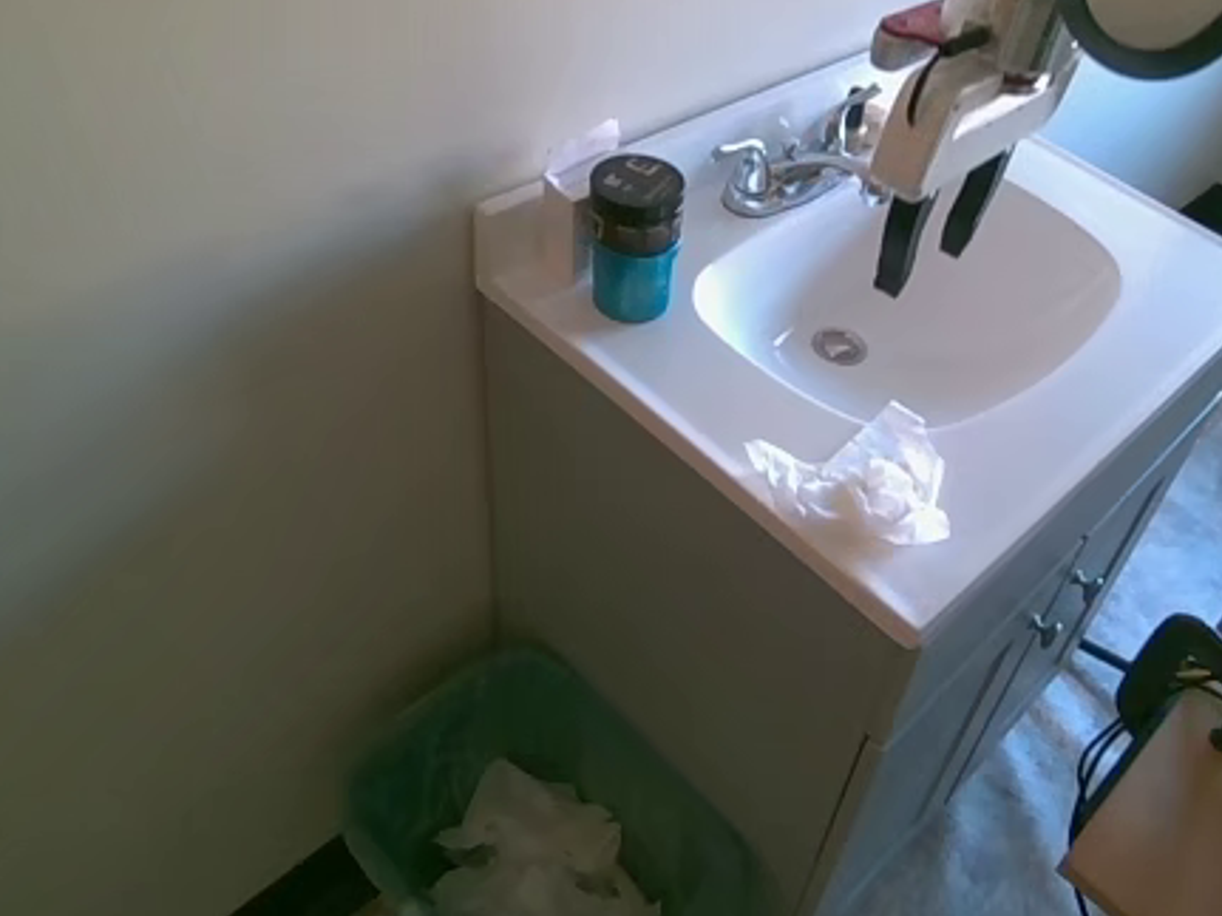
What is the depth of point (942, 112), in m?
0.65
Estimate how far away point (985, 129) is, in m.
0.71
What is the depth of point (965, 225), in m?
0.83
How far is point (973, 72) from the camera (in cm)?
66.6
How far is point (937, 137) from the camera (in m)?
0.66
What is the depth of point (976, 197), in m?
0.81
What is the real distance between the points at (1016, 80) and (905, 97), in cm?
8.2
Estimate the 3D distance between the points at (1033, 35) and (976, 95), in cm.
4.6
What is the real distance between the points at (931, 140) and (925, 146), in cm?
0.5
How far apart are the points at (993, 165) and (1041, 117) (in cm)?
4.7
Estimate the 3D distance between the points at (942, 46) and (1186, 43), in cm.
14.5
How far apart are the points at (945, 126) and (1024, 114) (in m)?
0.12
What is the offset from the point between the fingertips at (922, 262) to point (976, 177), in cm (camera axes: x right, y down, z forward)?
3.7, -6.0, -0.9
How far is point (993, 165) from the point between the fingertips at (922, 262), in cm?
8.4
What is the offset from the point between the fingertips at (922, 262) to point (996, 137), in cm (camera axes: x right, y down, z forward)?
3.7, -7.5, -7.6
